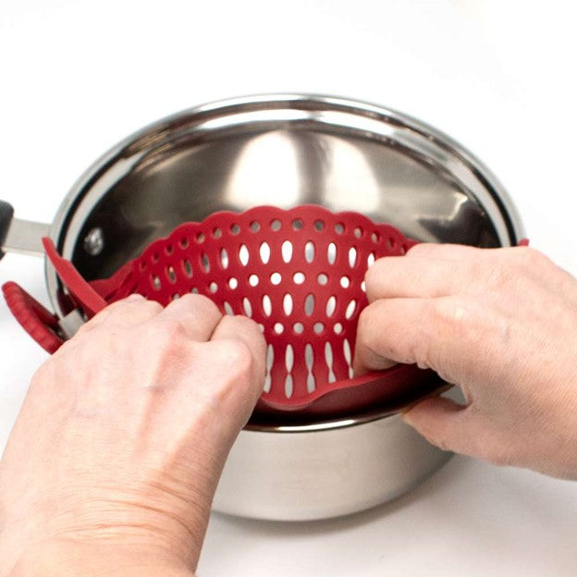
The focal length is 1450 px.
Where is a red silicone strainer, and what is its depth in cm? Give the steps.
Location: (276, 294)
Edges: (45, 244), (436, 377)
Apparent size = √((436 - 45)² + (377 - 244)²) = 413 px
Physical size ≈ 17.5 cm
Depth = focal length × physical size / apparent size = 1450 × 17.5 / 413 = 61.4 cm
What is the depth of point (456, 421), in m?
0.532
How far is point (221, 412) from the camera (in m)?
0.490
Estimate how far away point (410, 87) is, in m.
0.811
